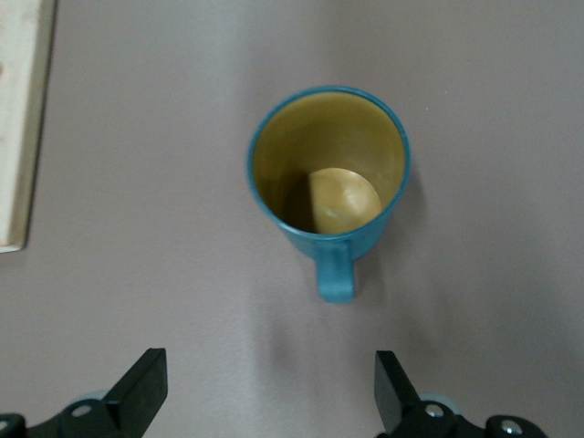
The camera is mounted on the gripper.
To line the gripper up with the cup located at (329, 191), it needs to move 3.6 centimeters to the right.
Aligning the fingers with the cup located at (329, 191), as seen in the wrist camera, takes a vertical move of 7.7 centimeters up.
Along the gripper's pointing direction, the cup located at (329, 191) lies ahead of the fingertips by 10.5 centimeters.
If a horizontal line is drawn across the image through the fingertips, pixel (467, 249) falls above it.
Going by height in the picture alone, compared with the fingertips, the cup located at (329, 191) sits higher.
